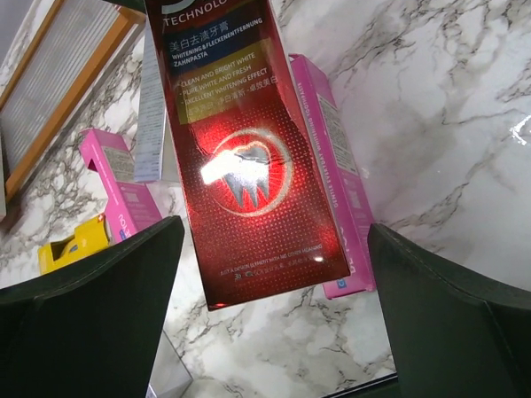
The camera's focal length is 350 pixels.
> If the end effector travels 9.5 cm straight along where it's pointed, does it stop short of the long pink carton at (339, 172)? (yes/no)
No
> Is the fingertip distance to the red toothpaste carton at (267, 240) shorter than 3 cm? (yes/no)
Yes
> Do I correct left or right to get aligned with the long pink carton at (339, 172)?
The side of the gripper that the long pink carton at (339, 172) is on is the right.
